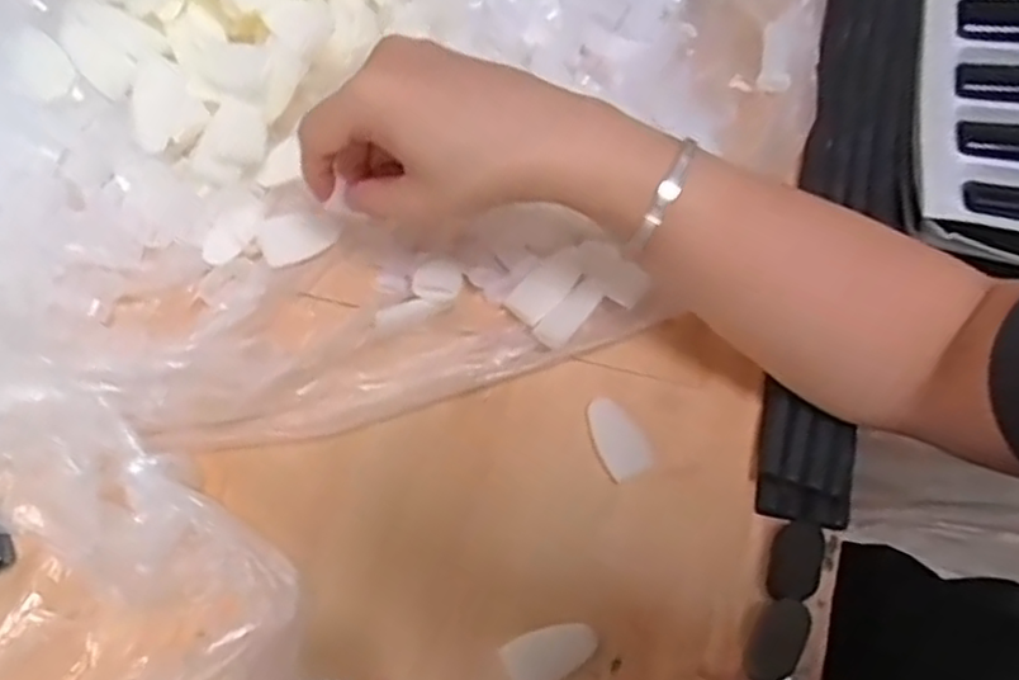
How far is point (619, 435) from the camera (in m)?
0.381
